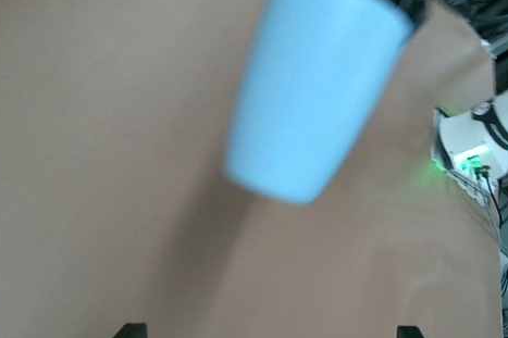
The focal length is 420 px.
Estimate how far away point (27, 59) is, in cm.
48.0
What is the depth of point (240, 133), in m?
0.312
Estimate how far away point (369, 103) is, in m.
0.306
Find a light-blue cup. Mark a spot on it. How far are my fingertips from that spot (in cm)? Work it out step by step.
Where the fingertips would meet: at (273, 332), depth ≈ 16.4 cm
Light-blue cup: at (330, 40), depth ≈ 27.7 cm
Forward = object depth − fingertip depth = 27.7 − 16.4 = 11.3 cm
Right of the fingertips ≈ 3.0 cm
Down from the fingertips ≈ -14.9 cm
Distance = √(forward² + right² + down²) = √(11.3² + 3.0² + (-14.9)²) = 18.9 cm
